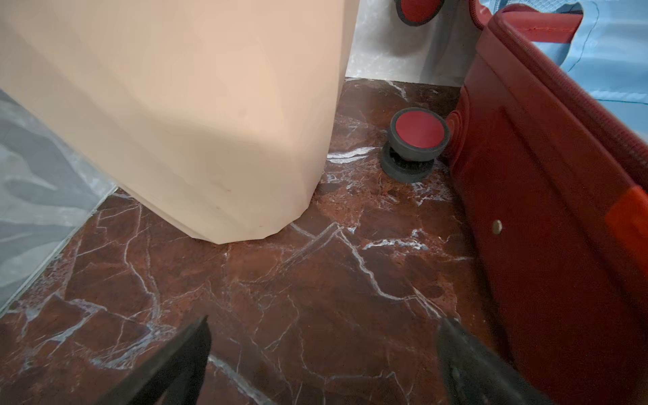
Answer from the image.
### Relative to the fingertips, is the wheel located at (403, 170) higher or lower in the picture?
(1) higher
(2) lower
1

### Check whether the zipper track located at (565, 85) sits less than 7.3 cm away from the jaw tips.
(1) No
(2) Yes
1

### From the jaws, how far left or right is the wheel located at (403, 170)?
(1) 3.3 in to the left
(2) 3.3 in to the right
2

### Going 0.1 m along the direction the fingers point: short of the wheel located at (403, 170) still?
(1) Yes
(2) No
1

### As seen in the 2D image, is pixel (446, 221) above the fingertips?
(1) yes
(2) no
1

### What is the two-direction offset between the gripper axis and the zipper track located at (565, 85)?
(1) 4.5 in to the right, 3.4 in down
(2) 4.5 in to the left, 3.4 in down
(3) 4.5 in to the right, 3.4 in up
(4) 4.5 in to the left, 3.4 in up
3

